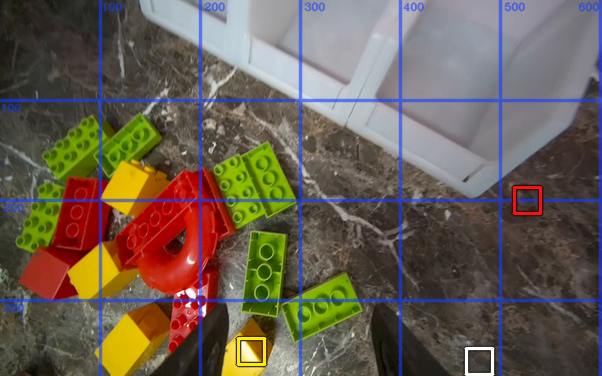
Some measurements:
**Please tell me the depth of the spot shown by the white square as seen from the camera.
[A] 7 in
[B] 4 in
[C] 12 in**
A

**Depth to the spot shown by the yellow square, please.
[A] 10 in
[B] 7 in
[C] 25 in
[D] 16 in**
B

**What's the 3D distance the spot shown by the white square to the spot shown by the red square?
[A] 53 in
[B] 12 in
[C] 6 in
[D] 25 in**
C

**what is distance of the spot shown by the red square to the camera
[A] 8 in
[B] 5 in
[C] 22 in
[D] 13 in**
A

